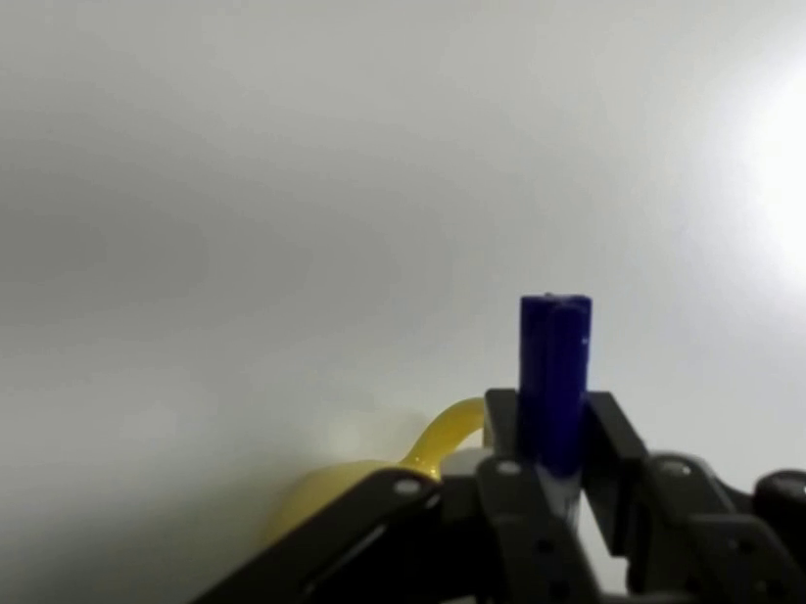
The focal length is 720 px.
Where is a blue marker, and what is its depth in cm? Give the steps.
Location: (549, 388)
Edges: (518, 408), (583, 410)
Size in pixels = √((583 − 518)² + (410 − 408)²) = 65 px
Actual size ≈ 1.4 cm
Depth = focal length × actual size ÷ size in pixels = 720 × 1.4 ÷ 65 = 15.5 cm
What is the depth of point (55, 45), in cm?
23.3
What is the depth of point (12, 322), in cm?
23.4
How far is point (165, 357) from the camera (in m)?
0.26
